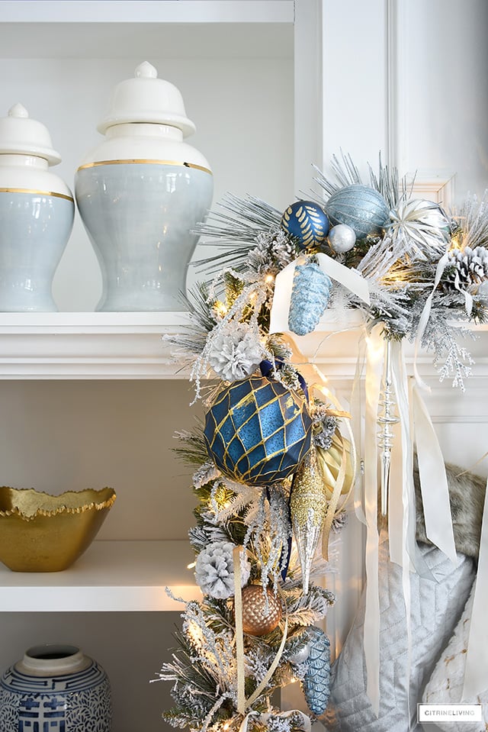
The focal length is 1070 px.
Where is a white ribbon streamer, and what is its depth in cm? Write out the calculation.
Location: (372, 521)
Opposite edges: (375, 714), (378, 326)
Apparent size = sqrt((378 - 375)^2 + (714 - 326)^2) = 388 px
True size: about 55.9 cm
Distance from the camera = focal length * true size / apparent size = 1070 * 55.9 / 388 = 154.2 cm
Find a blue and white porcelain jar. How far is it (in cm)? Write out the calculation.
Location: (143, 195)
Opposite edges: (141, 309), (146, 62)
Apparent size = sqrt((146 - 141)^2 + (309 - 62)^2) = 247 px
True size: about 39.1 cm
Distance from the camera = focal length * true size / apparent size = 1070 * 39.1 / 247 = 169.4 cm
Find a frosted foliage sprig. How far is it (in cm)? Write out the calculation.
Location: (234, 316)
Opposite edges: (193, 401), (263, 282)
Apparent size = sqrt((263 - 193)^2 + (401 - 282)^2) = 138 px
True size: about 18.8 cm
Distance from the camera = focal length * true size / apparent size = 1070 * 18.8 / 138 = 145.8 cm
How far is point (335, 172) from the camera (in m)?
1.754
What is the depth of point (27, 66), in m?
2.120
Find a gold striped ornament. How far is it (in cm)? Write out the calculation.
Location: (308, 511)
Opposite edges: (305, 593), (313, 446)
Apparent size = sqrt((313 - 305)^2 + (593 - 446)^2) = 147 px
True size: about 19.9 cm
Distance from the camera = focal length * true size / apparent size = 1070 * 19.9 / 147 = 144.9 cm
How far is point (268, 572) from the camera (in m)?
1.527
